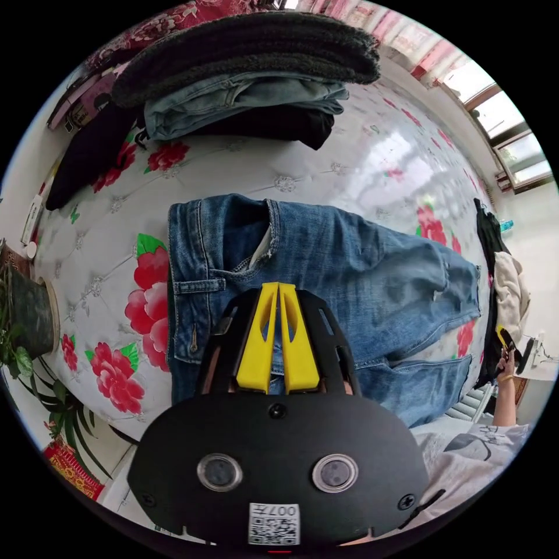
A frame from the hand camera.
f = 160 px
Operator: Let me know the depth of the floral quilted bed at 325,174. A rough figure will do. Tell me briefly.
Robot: It's about 24 cm away.
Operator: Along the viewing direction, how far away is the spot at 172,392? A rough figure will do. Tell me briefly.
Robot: Roughly 17 cm.
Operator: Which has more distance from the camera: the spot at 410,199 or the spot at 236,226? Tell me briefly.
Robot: It would be the spot at 410,199.
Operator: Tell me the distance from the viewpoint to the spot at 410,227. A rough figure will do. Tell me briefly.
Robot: Estimated at 27 cm.
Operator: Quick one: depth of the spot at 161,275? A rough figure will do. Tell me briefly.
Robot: Maybe 18 cm.
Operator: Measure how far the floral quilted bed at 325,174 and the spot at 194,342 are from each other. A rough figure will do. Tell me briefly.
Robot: Looks like 32 cm.
